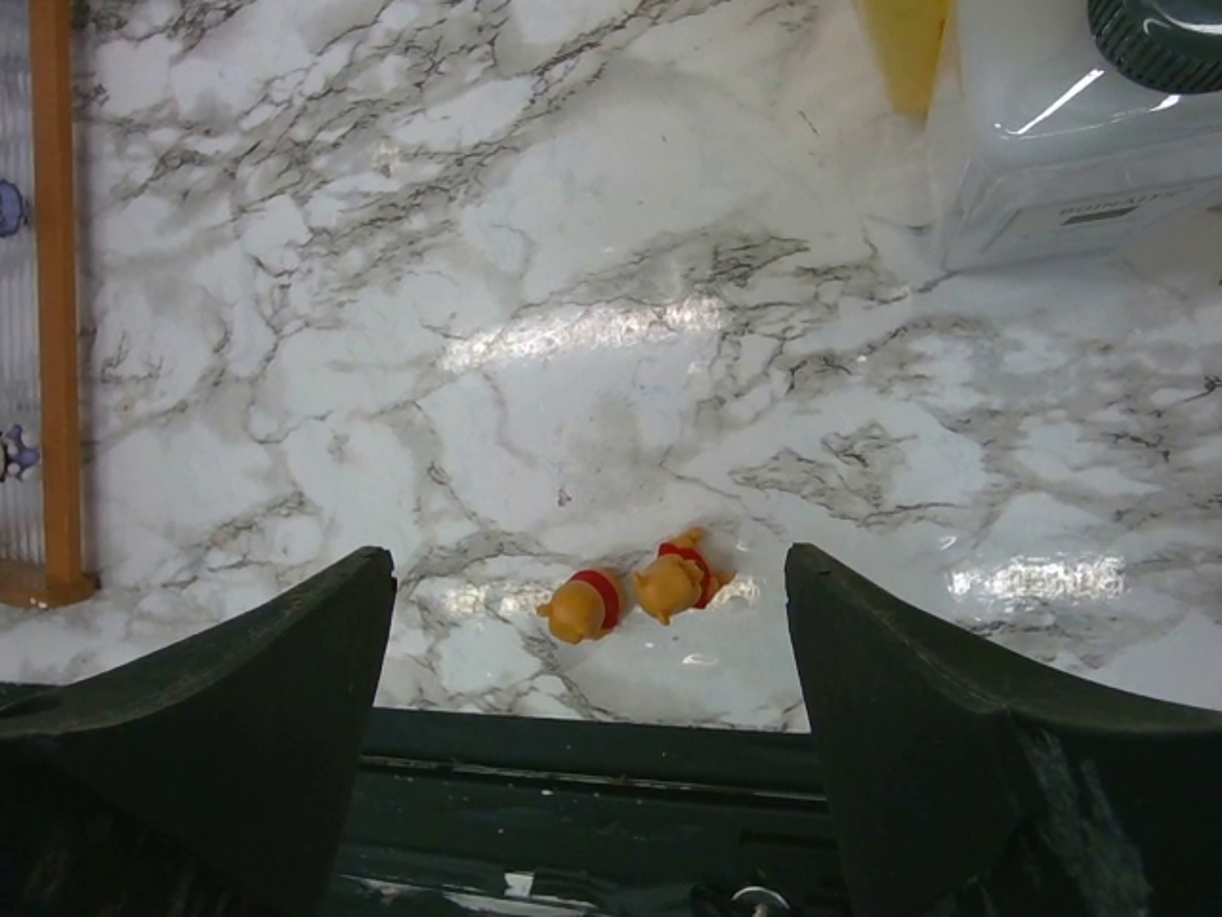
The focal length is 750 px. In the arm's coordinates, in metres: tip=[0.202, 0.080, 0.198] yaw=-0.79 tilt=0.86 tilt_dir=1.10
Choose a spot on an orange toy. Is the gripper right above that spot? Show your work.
Orange toy: at (587, 606)
Spot straight below the gripper: (750, 480)
Gap right in the picture ≈ -0.061 m
Gap up in the picture ≈ -0.050 m
Picture right, in the arm's axes = (cos(yaw), sin(yaw)) = (cos(-0.79), sin(-0.79)) = (0.704, -0.710)
Picture up, in the arm's axes = (-sin(yaw), cos(yaw)) = (0.710, 0.704)
Move = gap right × picture right + gap up × picture up = -0.061 × (0.704, -0.710) + (-0.050) × (0.710, 0.704) = (-0.078, 0.008) m
Goal = tip + move = (0.202, 0.080) + (-0.078, 0.008) = (0.124, 0.088) m
Length of the move = √((-0.078)² + 0.008²) = 0.078 m
Lined up (within 0.02 m)? 0.078 ≥ 0.02, so no
